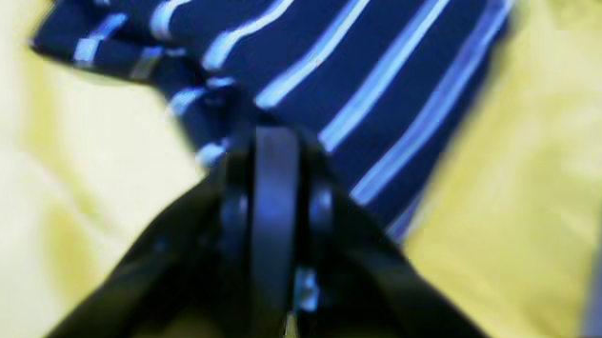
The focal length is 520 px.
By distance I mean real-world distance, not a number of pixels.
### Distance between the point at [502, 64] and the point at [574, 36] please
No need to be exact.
~0.09 metres

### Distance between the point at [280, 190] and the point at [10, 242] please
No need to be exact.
~0.13 metres

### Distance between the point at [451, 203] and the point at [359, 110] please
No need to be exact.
~0.07 metres

